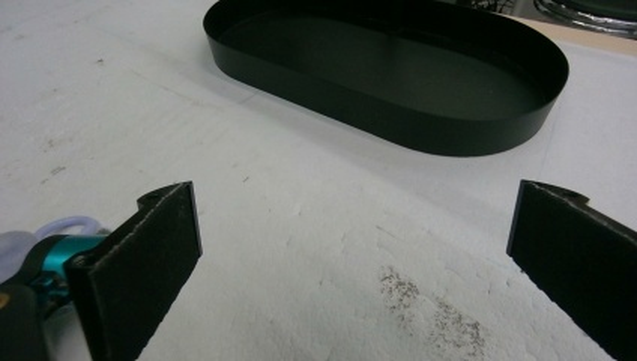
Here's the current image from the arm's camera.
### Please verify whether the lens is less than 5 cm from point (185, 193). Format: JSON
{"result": false}

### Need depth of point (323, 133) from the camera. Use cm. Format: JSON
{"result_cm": 22.2}

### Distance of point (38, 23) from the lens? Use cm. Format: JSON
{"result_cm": 37.0}

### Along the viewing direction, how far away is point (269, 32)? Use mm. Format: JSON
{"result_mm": 324}

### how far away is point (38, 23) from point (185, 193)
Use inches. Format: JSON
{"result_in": 17.4}

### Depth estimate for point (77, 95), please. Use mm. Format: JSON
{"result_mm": 269}

